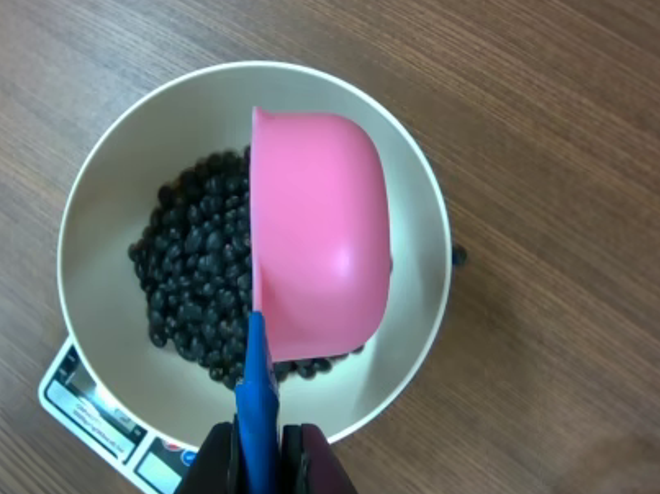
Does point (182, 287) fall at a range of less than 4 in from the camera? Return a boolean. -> false
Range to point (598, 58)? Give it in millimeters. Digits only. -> 326
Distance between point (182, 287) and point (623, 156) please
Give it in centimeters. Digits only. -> 25.6
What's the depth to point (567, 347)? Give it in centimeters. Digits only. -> 30.9
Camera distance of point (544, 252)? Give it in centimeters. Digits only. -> 31.5
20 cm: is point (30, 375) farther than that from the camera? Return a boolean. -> true
